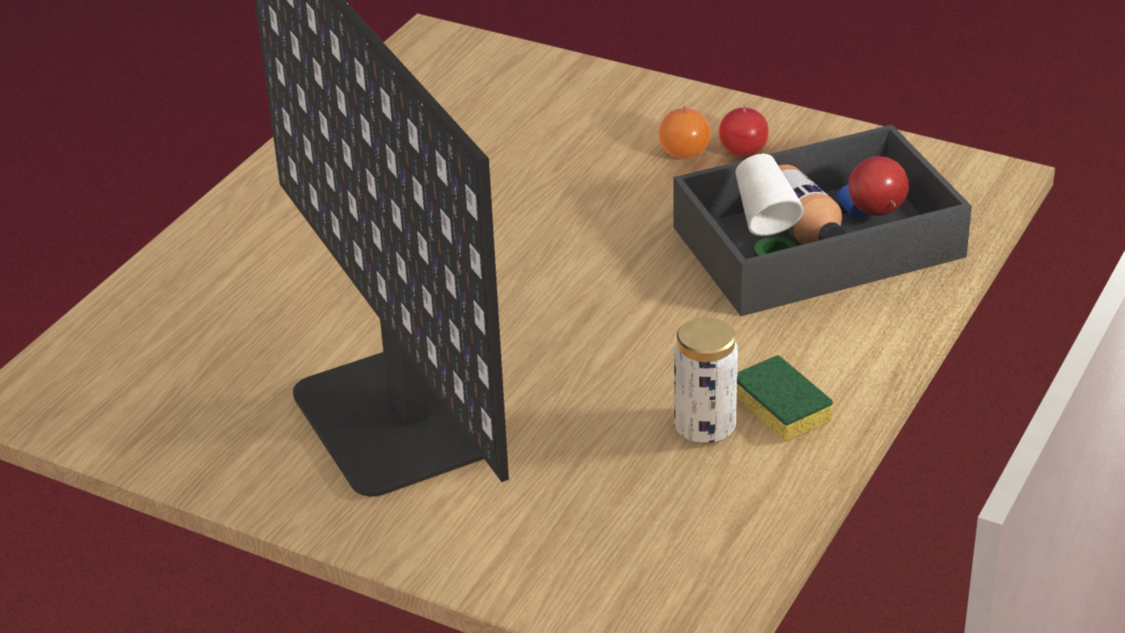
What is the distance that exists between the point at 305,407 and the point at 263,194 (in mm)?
456

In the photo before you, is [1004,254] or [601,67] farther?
[601,67]

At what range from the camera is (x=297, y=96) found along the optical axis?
2288mm

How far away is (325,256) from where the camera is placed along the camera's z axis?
8.543 ft

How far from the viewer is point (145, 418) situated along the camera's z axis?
7.756 feet

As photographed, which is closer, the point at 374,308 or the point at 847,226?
the point at 374,308

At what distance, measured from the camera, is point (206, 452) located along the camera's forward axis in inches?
91.11

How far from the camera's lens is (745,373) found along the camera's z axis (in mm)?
2348

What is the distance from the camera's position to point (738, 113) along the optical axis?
2.727 m

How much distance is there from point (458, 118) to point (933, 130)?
1.554 metres

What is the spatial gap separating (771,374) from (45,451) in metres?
0.805

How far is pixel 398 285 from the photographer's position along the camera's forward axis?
215.7 centimetres

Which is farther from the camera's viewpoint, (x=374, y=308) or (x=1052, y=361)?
(x=1052, y=361)

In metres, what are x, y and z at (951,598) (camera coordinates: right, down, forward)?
(0.573, 0.415, 3.115)

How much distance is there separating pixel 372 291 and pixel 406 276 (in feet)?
0.451

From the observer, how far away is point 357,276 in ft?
7.503

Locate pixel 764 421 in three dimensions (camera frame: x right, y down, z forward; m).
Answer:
(0.222, 0.115, 2.319)

